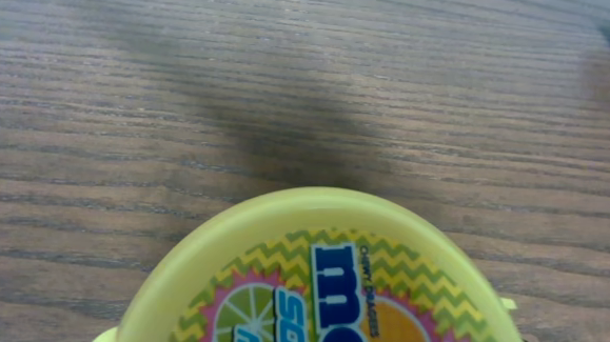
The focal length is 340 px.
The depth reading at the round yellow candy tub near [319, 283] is 7cm.
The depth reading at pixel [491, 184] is 16cm.
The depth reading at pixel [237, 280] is 7cm.
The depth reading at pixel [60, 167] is 14cm.
